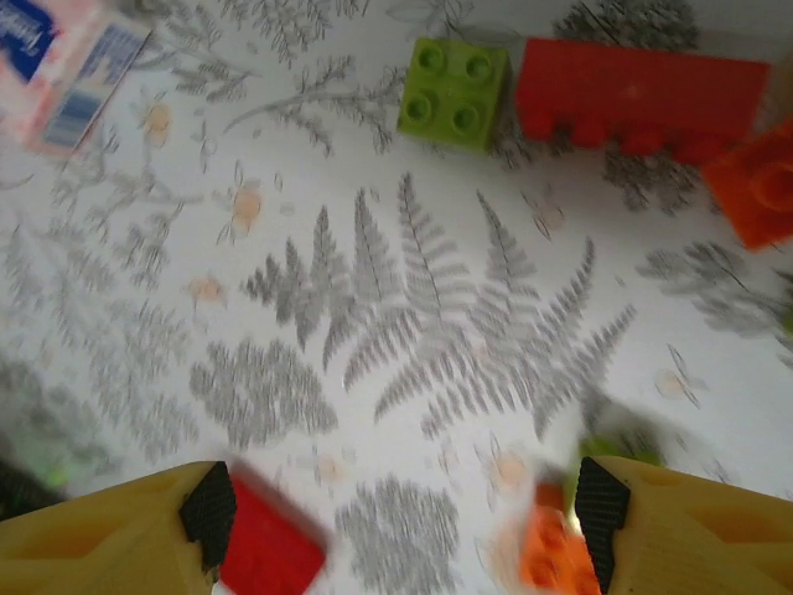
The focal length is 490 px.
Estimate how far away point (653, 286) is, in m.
0.168
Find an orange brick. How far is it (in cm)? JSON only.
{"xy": [552, 560], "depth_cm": 17.2}
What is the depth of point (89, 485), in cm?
26.1
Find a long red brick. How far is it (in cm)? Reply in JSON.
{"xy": [638, 93], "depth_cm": 13.4}
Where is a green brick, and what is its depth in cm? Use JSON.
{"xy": [452, 89], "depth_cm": 15.8}
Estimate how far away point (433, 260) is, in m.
0.189
